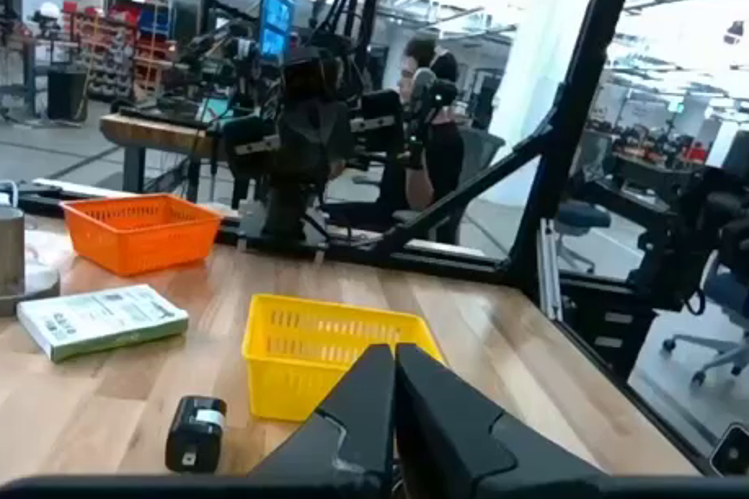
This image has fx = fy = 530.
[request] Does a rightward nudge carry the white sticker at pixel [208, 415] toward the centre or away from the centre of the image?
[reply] Toward the centre.
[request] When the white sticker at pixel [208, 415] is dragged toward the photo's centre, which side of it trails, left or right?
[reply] Left.
